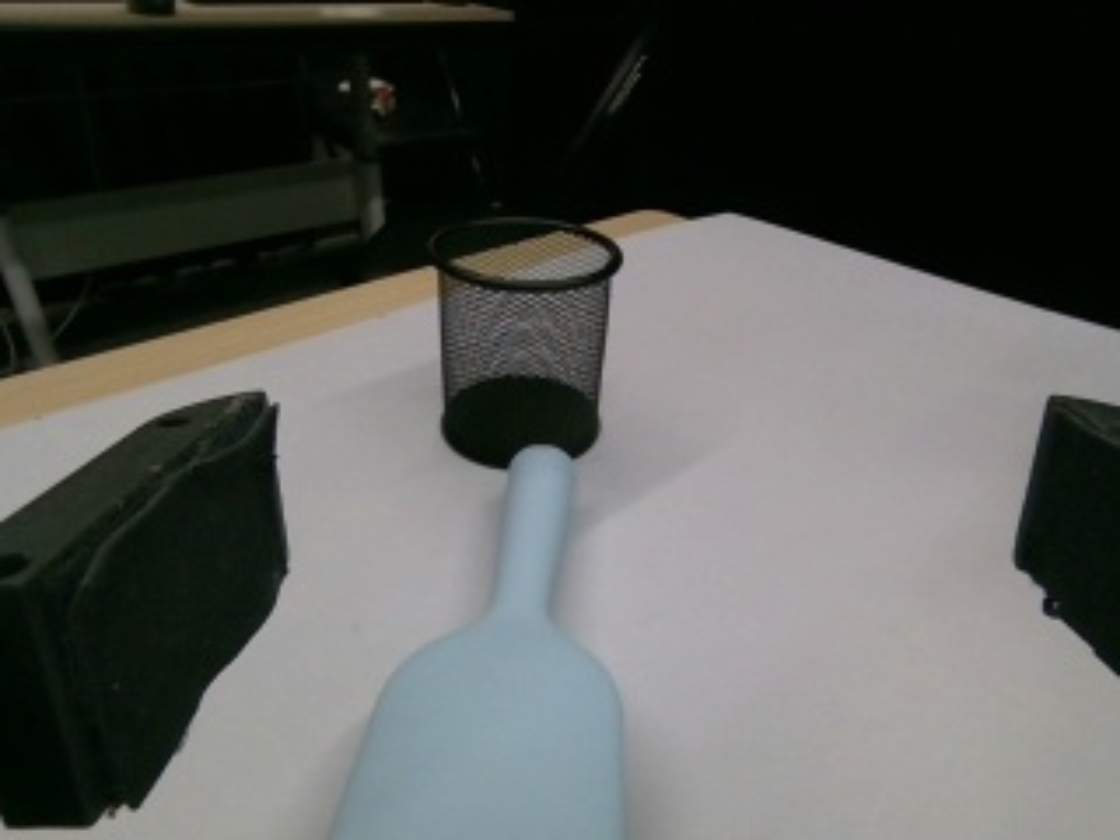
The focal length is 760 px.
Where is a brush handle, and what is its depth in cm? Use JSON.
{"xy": [544, 470], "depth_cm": 32.3}
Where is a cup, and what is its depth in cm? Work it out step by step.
Location: (544, 323)
Opposite edges: (443, 347), (603, 334)
Size in pixels = √((603 − 443)² + (347 − 334)²) = 161 px
Actual size ≈ 7.5 cm
Depth = focal length × actual size ÷ size in pixels = 760 × 7.5 ÷ 161 = 35.4 cm
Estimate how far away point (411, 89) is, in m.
2.164
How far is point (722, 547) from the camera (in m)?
0.334
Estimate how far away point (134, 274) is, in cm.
198.1
